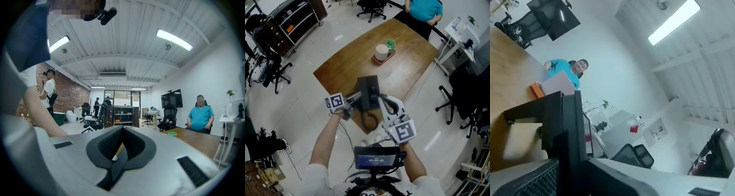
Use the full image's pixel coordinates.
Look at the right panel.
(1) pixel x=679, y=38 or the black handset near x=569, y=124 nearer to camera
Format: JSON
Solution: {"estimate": "black handset near x=569, y=124"}
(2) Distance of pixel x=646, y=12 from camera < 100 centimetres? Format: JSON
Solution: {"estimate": false}
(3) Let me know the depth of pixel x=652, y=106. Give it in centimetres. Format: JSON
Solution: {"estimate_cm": 364}
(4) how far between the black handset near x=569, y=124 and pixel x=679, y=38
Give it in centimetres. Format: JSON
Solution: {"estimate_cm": 283}
